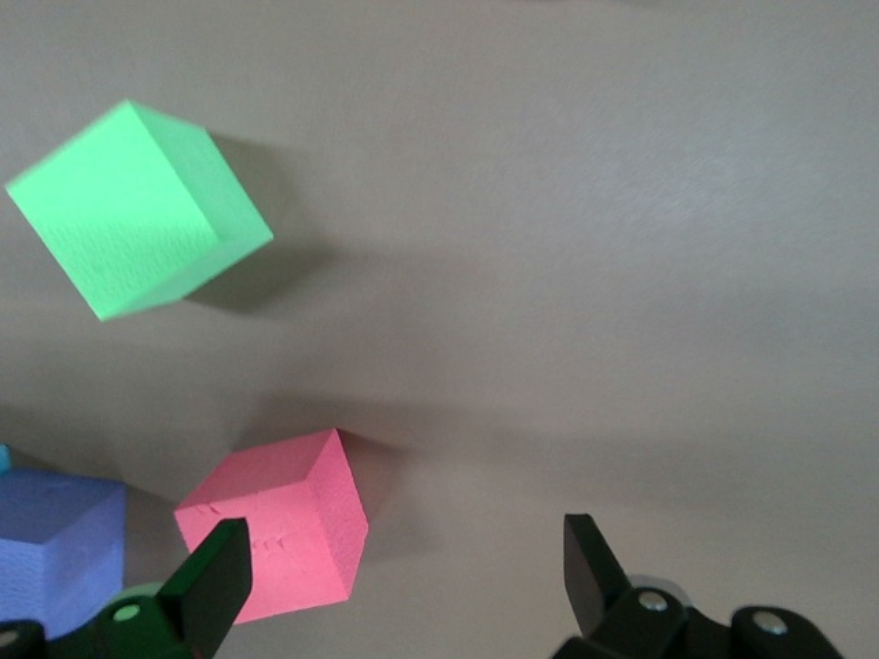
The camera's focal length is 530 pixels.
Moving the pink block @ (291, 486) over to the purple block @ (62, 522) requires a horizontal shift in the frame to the left.
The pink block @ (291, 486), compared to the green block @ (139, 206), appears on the right side in the image.
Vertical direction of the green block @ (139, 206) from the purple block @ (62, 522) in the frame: up
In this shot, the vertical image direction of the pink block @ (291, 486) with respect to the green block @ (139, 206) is down.
